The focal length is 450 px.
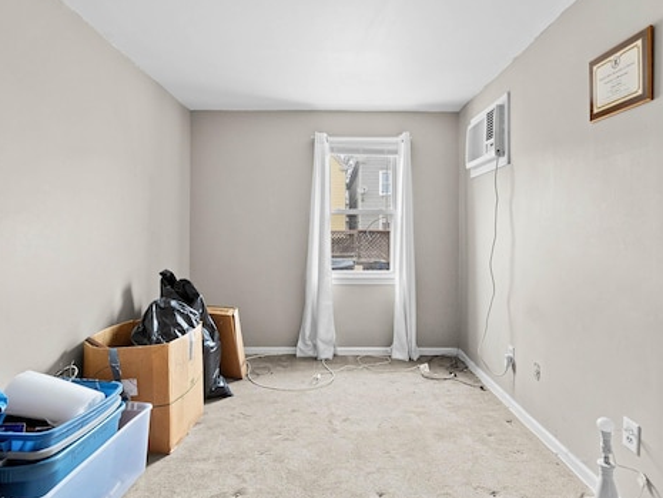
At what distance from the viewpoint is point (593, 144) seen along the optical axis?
213cm

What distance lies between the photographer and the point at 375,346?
14.6 feet

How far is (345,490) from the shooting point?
2.13m

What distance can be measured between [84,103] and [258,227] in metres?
2.08

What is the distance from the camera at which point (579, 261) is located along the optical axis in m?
2.27

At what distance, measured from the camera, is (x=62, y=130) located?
2346mm

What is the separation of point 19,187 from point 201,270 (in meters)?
2.45

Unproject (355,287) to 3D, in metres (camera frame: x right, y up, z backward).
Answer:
(0.24, -0.38, -4.48)

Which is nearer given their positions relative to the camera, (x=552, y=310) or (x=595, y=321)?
(x=595, y=321)

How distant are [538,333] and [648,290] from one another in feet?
3.34

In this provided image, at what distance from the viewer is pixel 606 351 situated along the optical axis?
2052mm

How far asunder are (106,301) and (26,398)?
1.06 meters

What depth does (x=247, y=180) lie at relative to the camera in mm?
4407

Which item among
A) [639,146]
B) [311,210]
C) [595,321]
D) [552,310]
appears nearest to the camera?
[639,146]

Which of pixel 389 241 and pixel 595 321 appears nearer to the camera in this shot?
pixel 595 321

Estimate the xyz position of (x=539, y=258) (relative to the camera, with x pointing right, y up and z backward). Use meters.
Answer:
(1.24, -0.06, -2.71)

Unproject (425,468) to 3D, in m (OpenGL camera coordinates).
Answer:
(0.47, -1.11, -2.31)

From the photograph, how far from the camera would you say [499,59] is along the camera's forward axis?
3.08m

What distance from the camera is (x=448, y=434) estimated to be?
271cm

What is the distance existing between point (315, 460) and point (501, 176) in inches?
90.4

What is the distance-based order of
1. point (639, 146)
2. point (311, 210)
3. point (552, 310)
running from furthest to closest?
point (311, 210), point (552, 310), point (639, 146)

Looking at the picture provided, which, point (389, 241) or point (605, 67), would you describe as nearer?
point (605, 67)

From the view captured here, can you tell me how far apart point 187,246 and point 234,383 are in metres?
1.46
